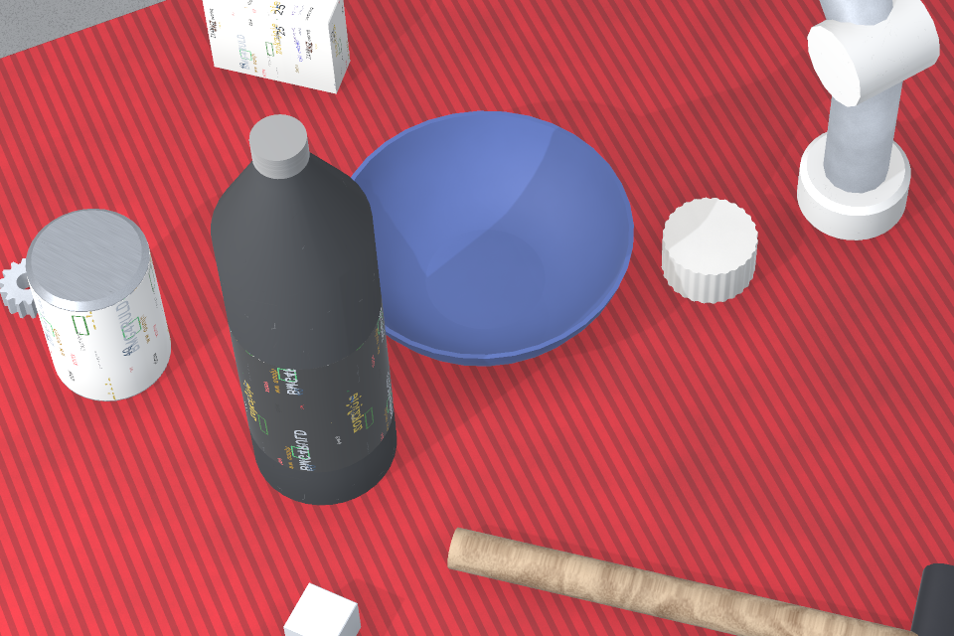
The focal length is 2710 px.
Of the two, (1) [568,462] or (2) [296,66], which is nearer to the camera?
(1) [568,462]

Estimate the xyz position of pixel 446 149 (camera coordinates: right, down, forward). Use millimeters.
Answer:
(-19, -108, 1734)

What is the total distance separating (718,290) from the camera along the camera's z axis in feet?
5.566

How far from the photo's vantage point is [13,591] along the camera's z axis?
1.611 meters

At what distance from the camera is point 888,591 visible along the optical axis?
159.2cm

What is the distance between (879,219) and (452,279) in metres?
0.273

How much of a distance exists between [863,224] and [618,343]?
0.173 metres

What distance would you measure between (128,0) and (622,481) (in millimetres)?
1468

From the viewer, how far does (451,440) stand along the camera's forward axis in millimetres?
1658

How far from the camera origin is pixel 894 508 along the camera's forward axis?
1622 millimetres

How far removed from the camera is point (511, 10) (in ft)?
6.042

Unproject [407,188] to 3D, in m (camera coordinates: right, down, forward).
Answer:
(-0.044, -0.083, 1.732)

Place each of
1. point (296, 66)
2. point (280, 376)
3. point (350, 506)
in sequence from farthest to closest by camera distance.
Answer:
point (296, 66) → point (350, 506) → point (280, 376)

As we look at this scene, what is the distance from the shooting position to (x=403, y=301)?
170.4cm

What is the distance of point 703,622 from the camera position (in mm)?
1568

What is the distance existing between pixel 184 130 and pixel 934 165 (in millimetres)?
493
